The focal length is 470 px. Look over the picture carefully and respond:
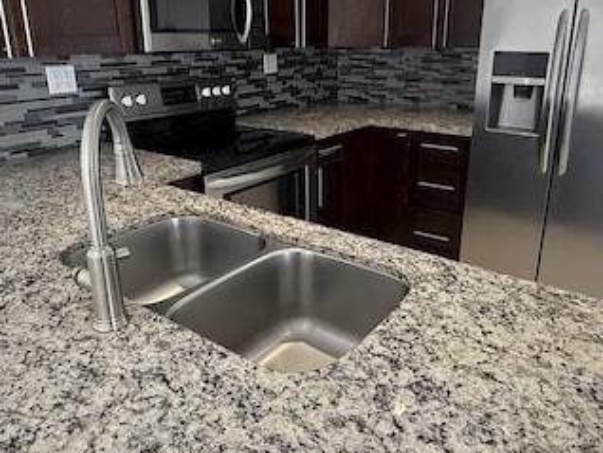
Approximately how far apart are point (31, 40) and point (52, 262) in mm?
973

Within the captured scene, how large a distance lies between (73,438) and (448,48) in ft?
9.15

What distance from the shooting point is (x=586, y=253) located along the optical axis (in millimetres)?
2173

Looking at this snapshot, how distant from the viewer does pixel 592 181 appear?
6.73 ft

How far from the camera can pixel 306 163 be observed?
2.33 meters

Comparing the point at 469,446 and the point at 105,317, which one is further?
the point at 105,317

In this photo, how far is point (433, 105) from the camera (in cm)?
308

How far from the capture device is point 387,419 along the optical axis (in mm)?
621

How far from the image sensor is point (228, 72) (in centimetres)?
271

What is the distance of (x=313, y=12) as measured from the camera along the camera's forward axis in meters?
2.69

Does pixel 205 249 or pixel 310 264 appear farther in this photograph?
pixel 205 249

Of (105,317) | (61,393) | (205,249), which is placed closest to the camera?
(61,393)

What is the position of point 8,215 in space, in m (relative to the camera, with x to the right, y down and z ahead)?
(-0.80, -0.04, 1.35)

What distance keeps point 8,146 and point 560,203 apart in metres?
2.39

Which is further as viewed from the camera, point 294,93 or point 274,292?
point 294,93

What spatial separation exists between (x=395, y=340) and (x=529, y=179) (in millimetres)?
1743

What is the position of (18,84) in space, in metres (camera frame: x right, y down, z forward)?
(-1.13, -0.58, 1.89)

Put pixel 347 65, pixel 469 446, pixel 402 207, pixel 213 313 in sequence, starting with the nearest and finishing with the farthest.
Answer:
pixel 469 446 < pixel 213 313 < pixel 402 207 < pixel 347 65

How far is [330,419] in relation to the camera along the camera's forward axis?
0.63m

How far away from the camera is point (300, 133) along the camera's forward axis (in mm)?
2347

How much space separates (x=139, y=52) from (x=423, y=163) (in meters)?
1.57

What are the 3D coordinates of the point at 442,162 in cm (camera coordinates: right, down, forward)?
(78, -36, 254)

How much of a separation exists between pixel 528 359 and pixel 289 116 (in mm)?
2394
